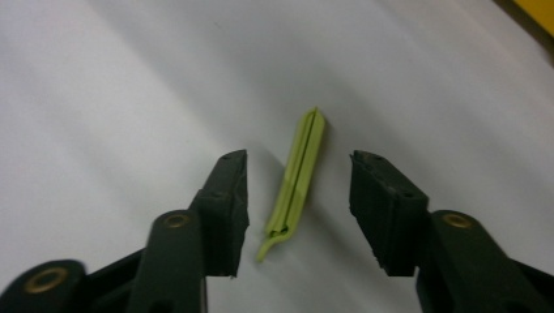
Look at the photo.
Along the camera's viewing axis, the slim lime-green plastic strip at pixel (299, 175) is 12 centimetres out.
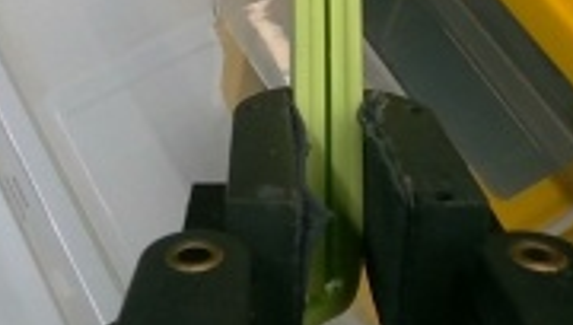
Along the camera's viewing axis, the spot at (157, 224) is 33 centimetres out.
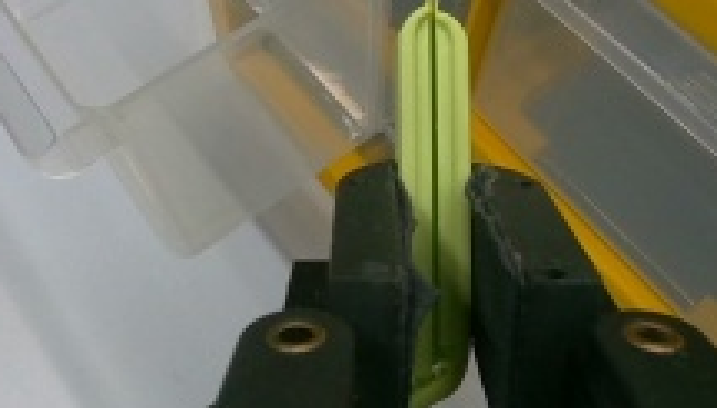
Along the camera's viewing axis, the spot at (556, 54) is 18 centimetres out.
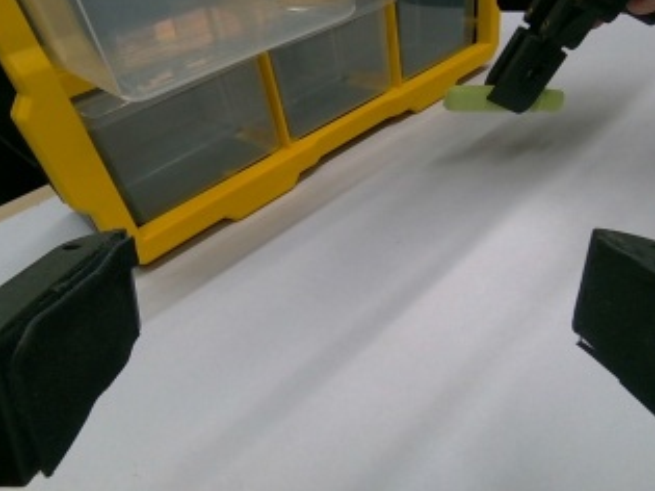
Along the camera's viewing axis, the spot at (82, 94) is 23 centimetres out.
